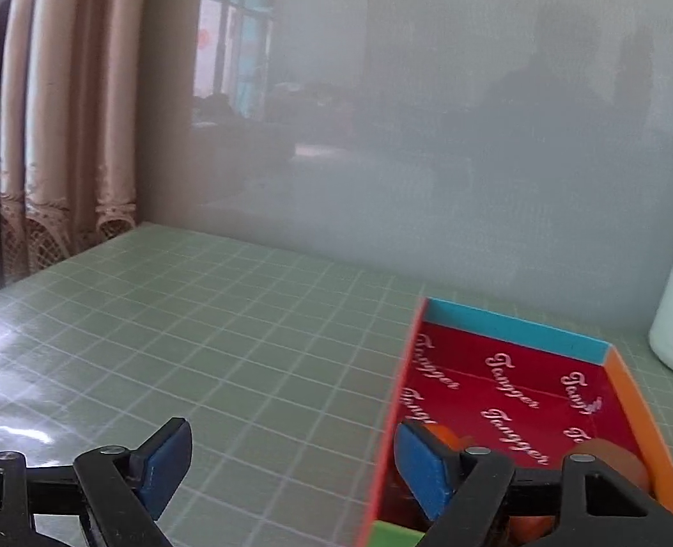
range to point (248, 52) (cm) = 58.8
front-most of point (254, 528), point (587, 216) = point (254, 528)
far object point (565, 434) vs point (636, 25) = point (636, 25)
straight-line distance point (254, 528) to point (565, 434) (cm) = 23.7
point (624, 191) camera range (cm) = 50.4
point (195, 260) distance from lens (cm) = 53.1
